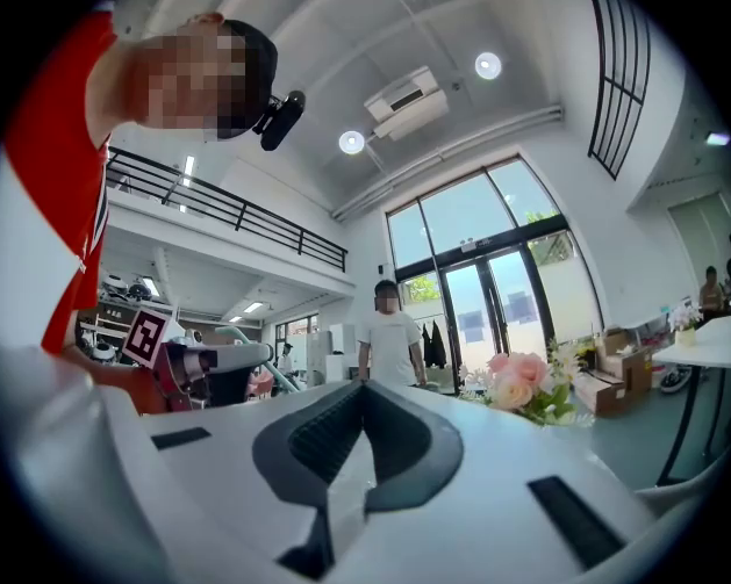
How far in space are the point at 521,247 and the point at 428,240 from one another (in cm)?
183.0

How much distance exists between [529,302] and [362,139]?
436.6 centimetres

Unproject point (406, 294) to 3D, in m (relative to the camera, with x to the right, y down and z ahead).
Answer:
(0.874, 0.050, 3.687)

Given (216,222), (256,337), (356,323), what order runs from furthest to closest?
(256,337) > (356,323) > (216,222)

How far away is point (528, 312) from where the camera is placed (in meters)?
2.215

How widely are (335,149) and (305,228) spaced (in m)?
2.309

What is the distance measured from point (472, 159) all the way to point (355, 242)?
3.439 meters

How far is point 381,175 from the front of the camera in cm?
439.5

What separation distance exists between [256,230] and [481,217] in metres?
4.469

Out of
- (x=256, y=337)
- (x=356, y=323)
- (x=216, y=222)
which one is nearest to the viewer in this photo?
(x=216, y=222)

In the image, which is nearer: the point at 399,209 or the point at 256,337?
the point at 399,209

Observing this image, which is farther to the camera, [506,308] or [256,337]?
[256,337]

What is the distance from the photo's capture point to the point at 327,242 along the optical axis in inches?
162.93

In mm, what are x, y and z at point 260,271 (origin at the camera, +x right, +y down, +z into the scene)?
(-1767, -353, 2689)

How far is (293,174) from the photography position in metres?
3.830

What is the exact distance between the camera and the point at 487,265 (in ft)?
9.085

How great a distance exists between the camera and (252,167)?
311.9 centimetres

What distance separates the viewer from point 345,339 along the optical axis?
12.482 ft

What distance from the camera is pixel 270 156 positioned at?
3343 mm

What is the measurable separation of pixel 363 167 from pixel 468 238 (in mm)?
3552

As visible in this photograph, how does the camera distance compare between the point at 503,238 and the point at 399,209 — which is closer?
the point at 503,238

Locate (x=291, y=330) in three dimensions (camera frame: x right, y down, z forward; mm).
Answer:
(-2732, 1411, 6058)

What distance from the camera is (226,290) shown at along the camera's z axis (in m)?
3.787
